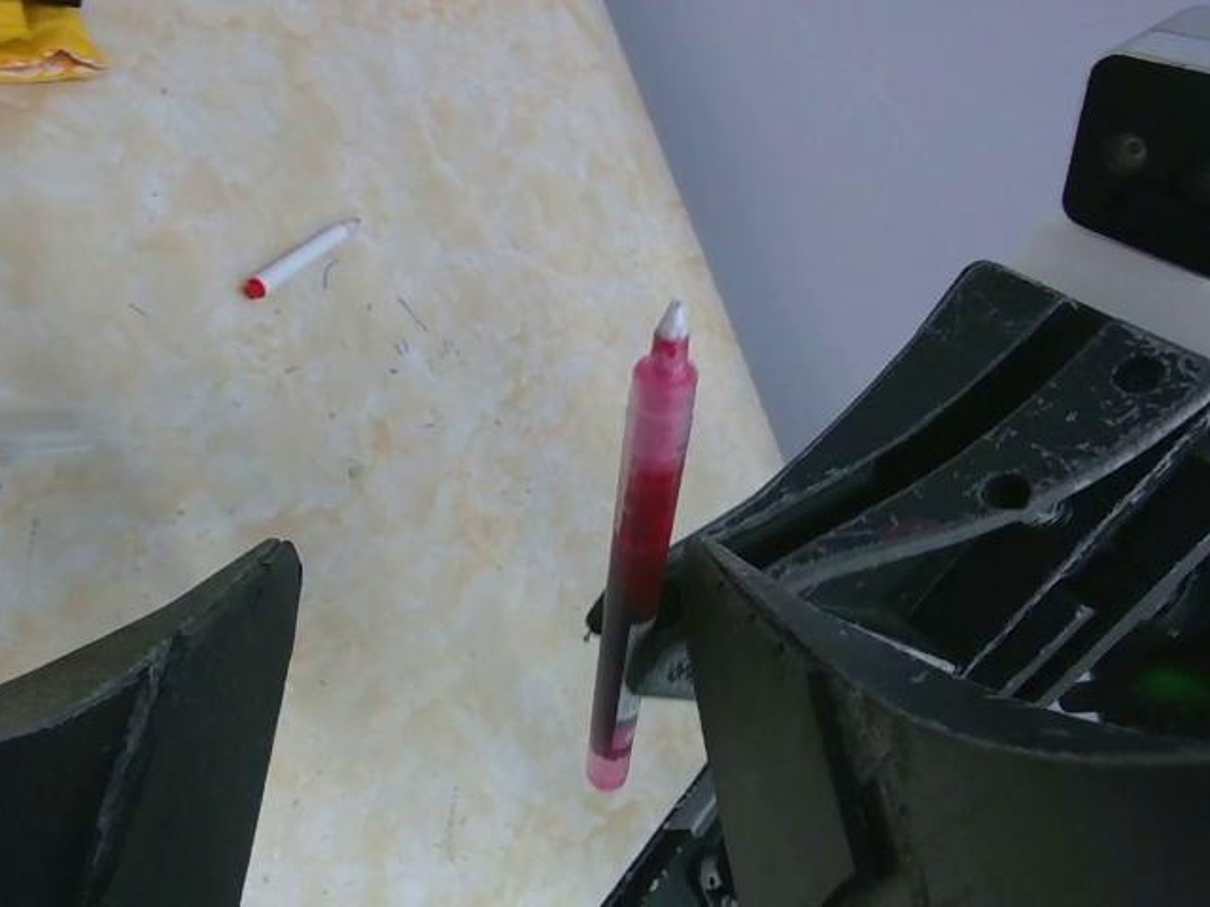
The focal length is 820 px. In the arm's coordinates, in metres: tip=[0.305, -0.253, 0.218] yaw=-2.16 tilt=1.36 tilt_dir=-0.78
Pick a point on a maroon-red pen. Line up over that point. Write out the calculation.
Maroon-red pen: pixel (666, 373)
Spot straight below the gripper: (487, 559)
Gap right in the image ~ -0.009 m, after correcting for the viewing angle (in raw pixels, the point is right of the landing spot)
Gap up in the image ~ 0.016 m
Image right, in the arm's axes = (cos(yaw), sin(yaw)) = (cos(-2.16), sin(-2.16)) = (-0.556, -0.831)
Image up, in the arm's axes = (-sin(yaw), cos(yaw)) = (0.831, -0.556)
Move = gap right * image right + gap up * image up = -0.009 * (-0.556, -0.831) + 0.016 * (0.831, -0.556) = (0.018, -0.001) m
Goal = tip + move = (0.305, -0.253) + (0.018, -0.001) = (0.323, -0.254) m
Length of the move = sqrt(0.018**2 + (-0.001)**2) = 0.018 m
Lined up to begin with (within 0.02 m)? 0.018 < 0.02, so yes
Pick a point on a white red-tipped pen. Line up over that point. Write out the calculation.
White red-tipped pen: pixel (265, 282)
Spot straight below the gripper: (487, 559)
Gap right in the image ~ 0.033 m, after correcting for the viewing angle (in raw pixels, the point is left of the landing spot)
Gap up in the image ~ 0.179 m
Image right, in the arm's axes = (cos(yaw), sin(yaw)) = (cos(-2.16), sin(-2.16)) = (-0.556, -0.831)
Image up, in the arm's axes = (-sin(yaw), cos(yaw)) = (0.831, -0.556)
Move = gap right * image right + gap up * image up = 0.033 * (-0.556, -0.831) + 0.179 * (0.831, -0.556) = (0.130, -0.127) m
Goal = tip + move = (0.305, -0.253) + (0.130, -0.127) = (0.435, -0.380) m
Length of the move = sqrt(0.130**2 + (-0.127)**2) = 0.182 m
Lined up to begin with (within 0.02 m)? 0.182 >= 0.02, so no
